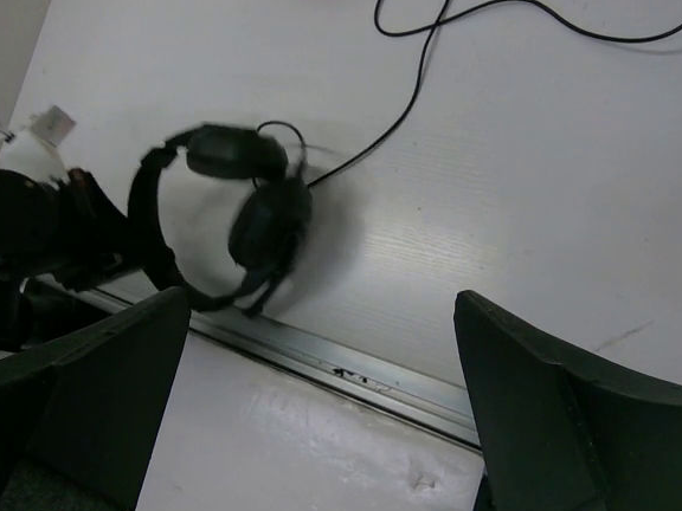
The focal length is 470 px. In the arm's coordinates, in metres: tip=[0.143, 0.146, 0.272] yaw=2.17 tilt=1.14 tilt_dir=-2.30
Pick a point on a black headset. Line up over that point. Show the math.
Black headset: at (268, 234)
Where the gripper would land: (475, 324)
Offset right in the picture ≈ -0.151 m
Offset up in the picture ≈ 0.073 m
Picture right, in the arm's axes = (cos(yaw), sin(yaw)) = (cos(2.17), sin(2.17)) = (-0.564, 0.826)
Picture up, in the arm's axes = (-sin(yaw), cos(yaw)) = (-0.826, -0.564)
Move = offset right × picture right + offset up × picture up = -0.151 × (-0.564, 0.826) + 0.073 × (-0.826, -0.564) = (0.025, -0.166) m
Goal = tip + move = (0.143, 0.146) + (0.025, -0.166) = (0.168, -0.020) m
Length of the move = √(0.025² + (-0.166)²) = 0.168 m
Lined up to begin with (within 0.02 m)? 0.168 ≥ 0.02, so no
